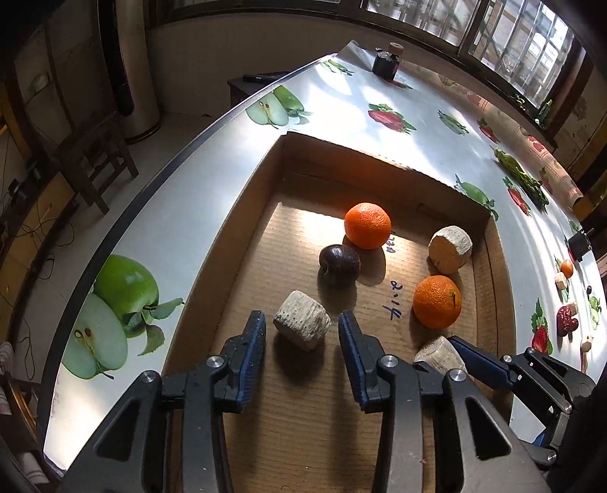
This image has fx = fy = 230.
Question: For the beige chunk seen at (300, 319) to have a smaller x coordinate than the pale chunk seen at (437, 353), which way must the x-axis increase across the image: right or left? Format: JSON
Answer: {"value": "right"}

Question: If the arm slides the pale chunk seen at (437, 353) to the right in the image, does that move it away from or toward the beige chunk seen at (300, 319)? Format: JSON
Answer: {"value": "away from"}

